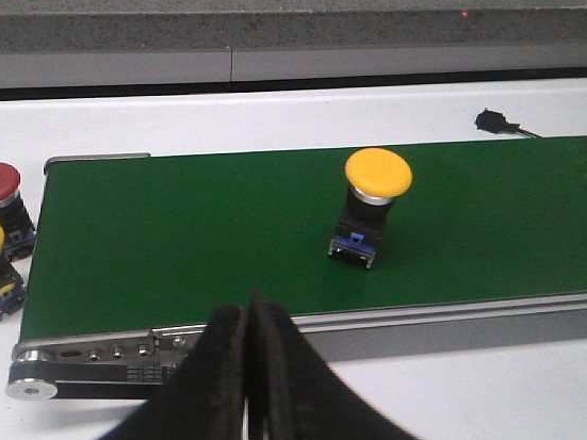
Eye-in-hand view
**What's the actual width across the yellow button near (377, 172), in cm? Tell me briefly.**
The span of the yellow button near (377, 172) from edge to edge is 3.8 centimeters.

